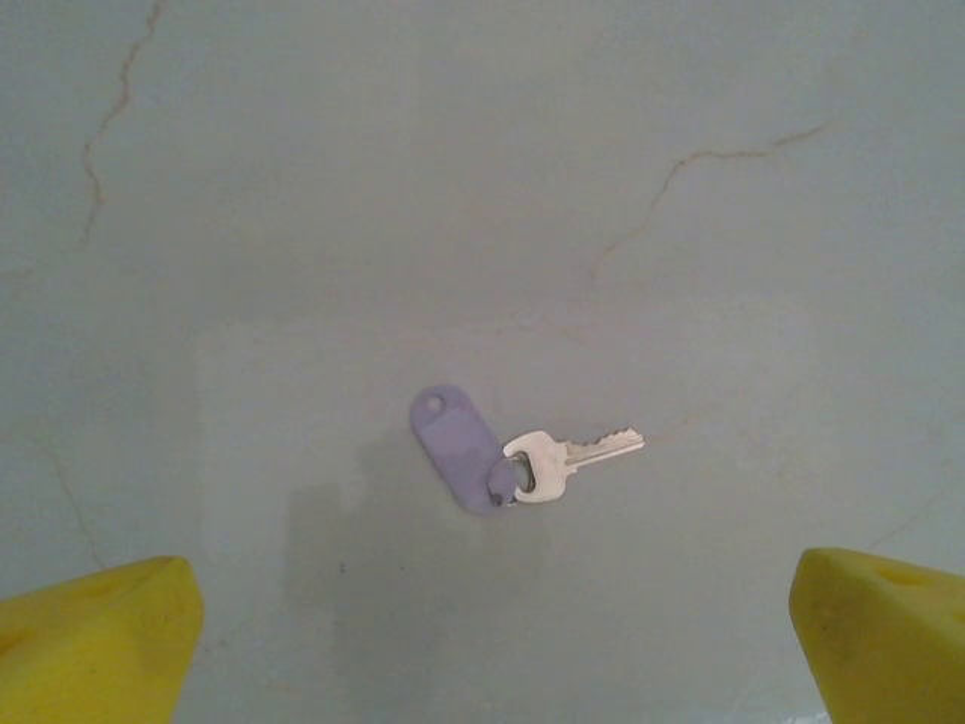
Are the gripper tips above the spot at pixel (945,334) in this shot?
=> no
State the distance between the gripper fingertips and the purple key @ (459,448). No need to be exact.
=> ~12 centimetres
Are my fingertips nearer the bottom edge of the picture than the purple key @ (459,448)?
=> yes
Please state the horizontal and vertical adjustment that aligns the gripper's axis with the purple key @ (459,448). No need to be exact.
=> left 1 centimetre, down 5 centimetres
